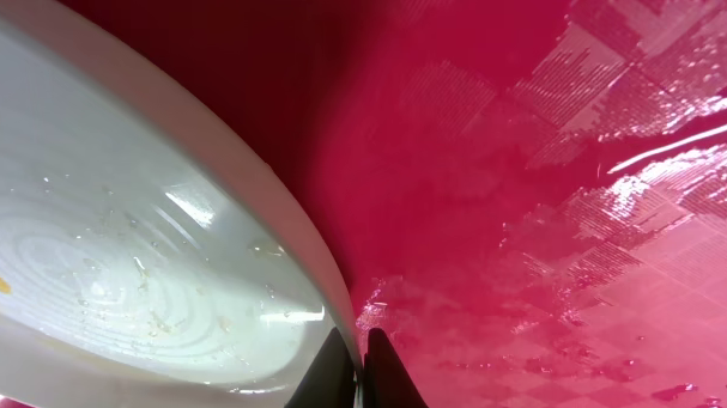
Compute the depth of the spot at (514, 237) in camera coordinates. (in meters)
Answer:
About 0.083 meters.
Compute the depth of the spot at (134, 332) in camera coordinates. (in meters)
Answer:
About 0.133 meters.
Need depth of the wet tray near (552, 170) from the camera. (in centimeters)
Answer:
About 7.1 centimeters.
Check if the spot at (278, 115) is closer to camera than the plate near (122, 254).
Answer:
Yes.
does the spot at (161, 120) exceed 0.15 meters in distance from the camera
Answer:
No.
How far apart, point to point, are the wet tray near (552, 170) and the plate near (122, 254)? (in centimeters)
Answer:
About 10.5 centimeters.
